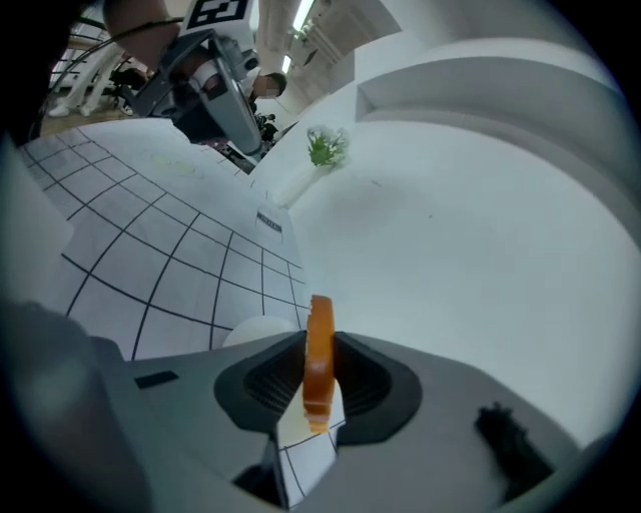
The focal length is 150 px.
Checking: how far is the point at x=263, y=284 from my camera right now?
approx. 247 millimeters

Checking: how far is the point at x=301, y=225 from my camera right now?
approx. 484 millimeters

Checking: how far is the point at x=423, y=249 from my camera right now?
approx. 212 millimeters

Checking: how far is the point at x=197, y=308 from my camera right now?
approx. 136 millimeters

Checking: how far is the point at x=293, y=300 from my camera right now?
approx. 281 millimeters

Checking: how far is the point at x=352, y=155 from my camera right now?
approx. 498 millimeters

